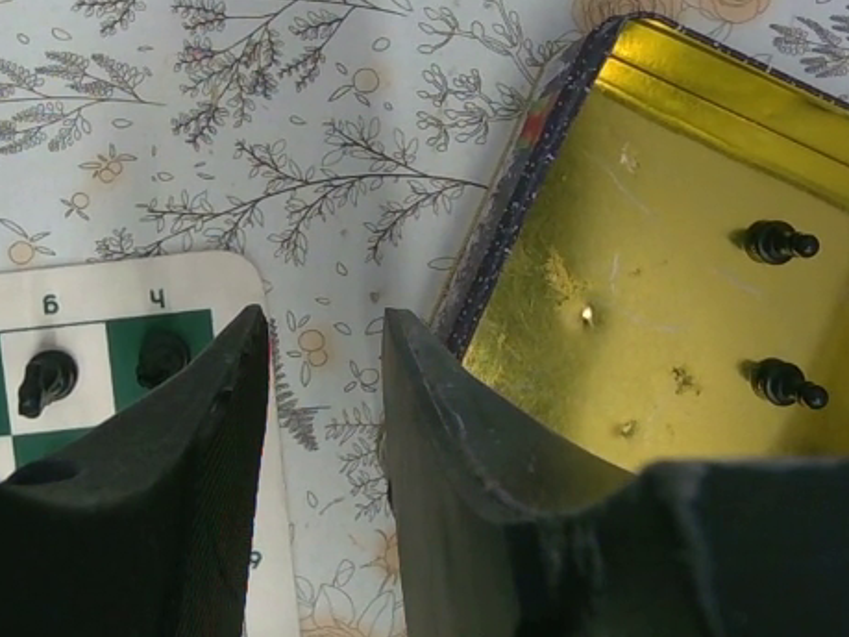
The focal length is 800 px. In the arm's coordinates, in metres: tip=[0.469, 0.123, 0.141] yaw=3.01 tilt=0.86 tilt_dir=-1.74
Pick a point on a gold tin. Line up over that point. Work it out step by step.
Gold tin: pixel (631, 256)
Where the gripper would land: (316, 273)
Offset right in the image ~ 0.112 m
Offset up in the image ~ 0.006 m
Image right, in the arm's axes = (cos(yaw), sin(yaw)) = (cos(3.01), sin(3.01)) = (-0.991, 0.131)
Image up, in the arm's axes = (-sin(yaw), cos(yaw)) = (-0.131, -0.991)
Move = offset right * image right + offset up * image up = 0.112 * (-0.991, 0.131) + 0.006 * (-0.131, -0.991) = (-0.112, 0.009) m
New position = tip + move = (0.469, 0.123) + (-0.112, 0.009) = (0.357, 0.132) m
Length of the move = sqrt((-0.112)**2 + 0.009**2) = 0.112 m
Lined up before the move (within 0.02 m)? 0.112 >= 0.02, so no
